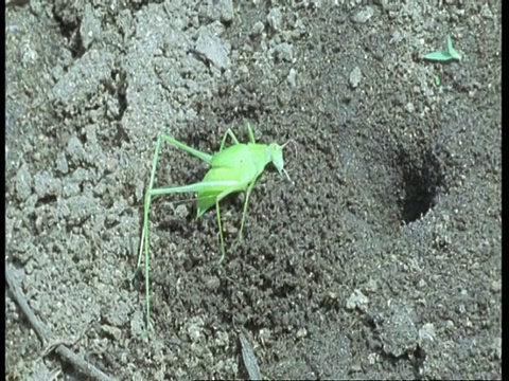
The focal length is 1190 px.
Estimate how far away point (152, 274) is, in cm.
30.3
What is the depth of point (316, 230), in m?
0.28
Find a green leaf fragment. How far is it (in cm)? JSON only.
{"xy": [444, 53], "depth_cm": 28.9}
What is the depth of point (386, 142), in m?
0.29
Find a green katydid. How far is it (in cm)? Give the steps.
Position in the image: (214, 183)
Edges: (138, 259), (286, 143)
Size in pixels = √((286 - 138)² + (259 - 143)²) = 188 px
Actual size ≈ 4.7 cm
Depth = focal length × actual size / size in pixels = 1190 × 4.7 / 188 = 29.8 cm
